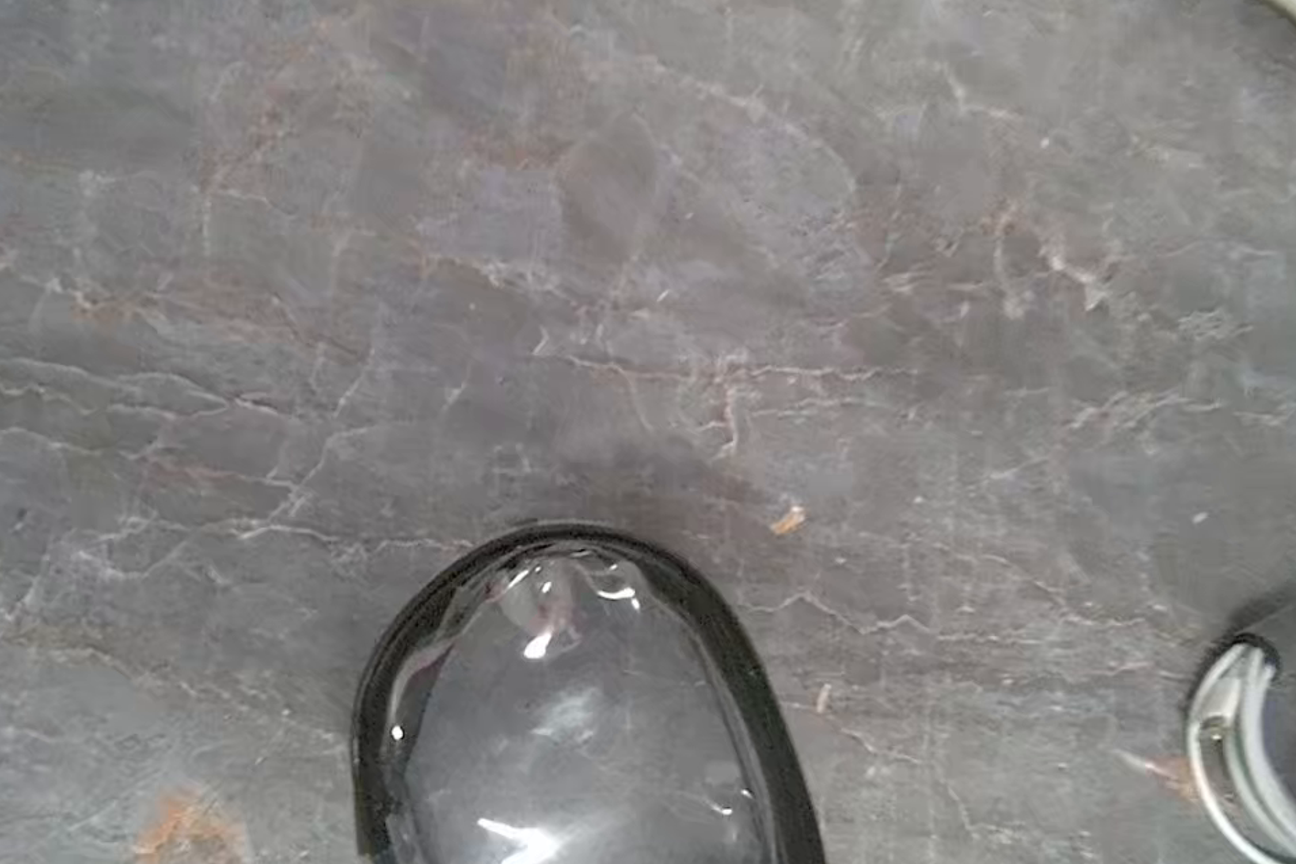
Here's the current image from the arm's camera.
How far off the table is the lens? 7.8 inches
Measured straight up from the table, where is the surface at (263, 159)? 0.0 inches
